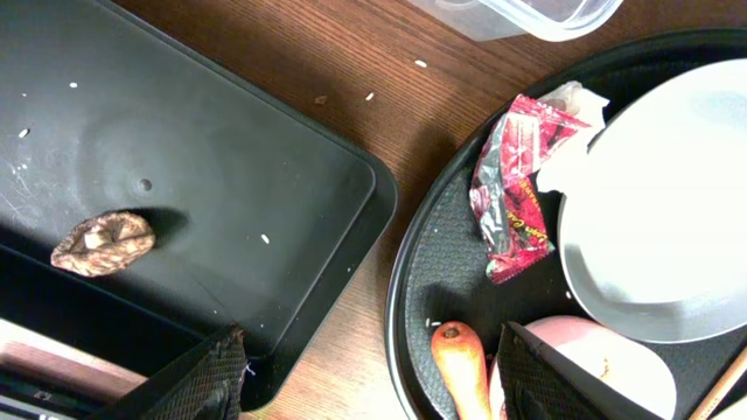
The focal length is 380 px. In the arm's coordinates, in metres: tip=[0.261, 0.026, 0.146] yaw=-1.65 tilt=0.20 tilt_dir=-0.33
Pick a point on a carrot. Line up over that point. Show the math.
Carrot: pixel (455, 342)
Going straight down, the gripper lands at: (362, 199)
Gap right in the picture ≈ 0.060 m
Gap up in the picture ≈ -0.090 m
Picture right, in the arm's axes = (cos(yaw), sin(yaw)) = (cos(-1.65), sin(-1.65)) = (-0.079, -0.997)
Picture up, in the arm's axes = (-sin(yaw), cos(yaw)) = (0.997, -0.079)
Move = gap right × picture right + gap up × picture up = 0.060 × (-0.079, -0.997) + (-0.090) × (0.997, -0.079) = (-0.094, -0.053) m
New position = tip + move = (0.261, 0.026) + (-0.094, -0.053) = (0.167, -0.027) m
Distance to move = √((-0.094)² + (-0.053)²) = 0.108 m
Lined up already (within 0.02 m)? 0.108 ≥ 0.02, so no
